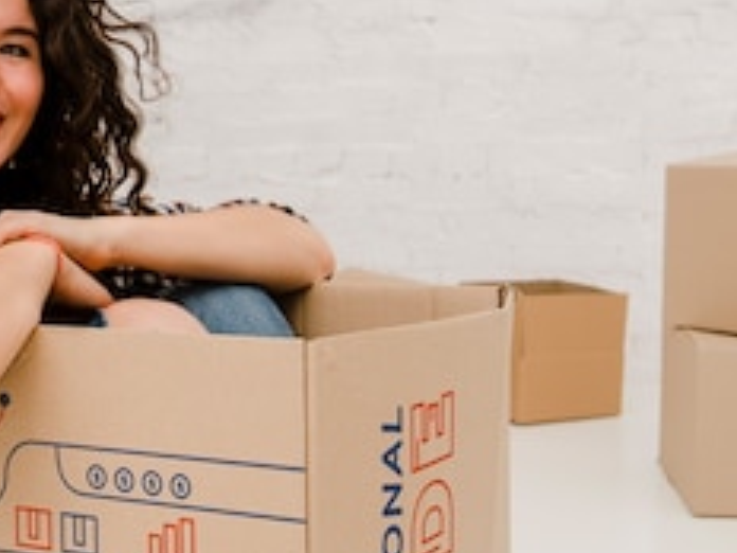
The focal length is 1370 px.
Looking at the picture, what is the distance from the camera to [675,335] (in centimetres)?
227

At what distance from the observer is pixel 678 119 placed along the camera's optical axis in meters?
3.28

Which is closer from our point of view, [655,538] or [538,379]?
[655,538]

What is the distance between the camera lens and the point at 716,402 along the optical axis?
2.07 m

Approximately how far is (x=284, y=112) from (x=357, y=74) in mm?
216

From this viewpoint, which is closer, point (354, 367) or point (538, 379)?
point (354, 367)

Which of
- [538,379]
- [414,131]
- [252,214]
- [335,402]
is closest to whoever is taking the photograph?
[335,402]

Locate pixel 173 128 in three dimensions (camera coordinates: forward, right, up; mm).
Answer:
(3645, -517, 387)

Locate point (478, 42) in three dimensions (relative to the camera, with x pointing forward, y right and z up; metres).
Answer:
(3.40, 0.26, 0.56)

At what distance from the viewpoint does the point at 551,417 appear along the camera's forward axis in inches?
113

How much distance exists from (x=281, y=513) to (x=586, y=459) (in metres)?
1.78

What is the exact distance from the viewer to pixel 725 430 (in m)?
2.07

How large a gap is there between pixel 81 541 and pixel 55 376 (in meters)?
0.11

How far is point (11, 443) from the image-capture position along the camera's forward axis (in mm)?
905

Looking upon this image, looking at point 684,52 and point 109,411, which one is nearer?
point 109,411

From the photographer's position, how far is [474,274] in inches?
135

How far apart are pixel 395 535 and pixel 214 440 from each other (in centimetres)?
15

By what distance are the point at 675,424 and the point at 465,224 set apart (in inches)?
48.9

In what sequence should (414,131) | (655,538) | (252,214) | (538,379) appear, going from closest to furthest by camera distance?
(252,214)
(655,538)
(538,379)
(414,131)

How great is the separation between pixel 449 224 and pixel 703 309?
1293mm

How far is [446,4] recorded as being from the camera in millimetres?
3414

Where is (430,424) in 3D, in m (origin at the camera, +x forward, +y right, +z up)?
(0.93, 0.04, -0.10)

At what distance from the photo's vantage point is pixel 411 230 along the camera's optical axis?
3.48 metres
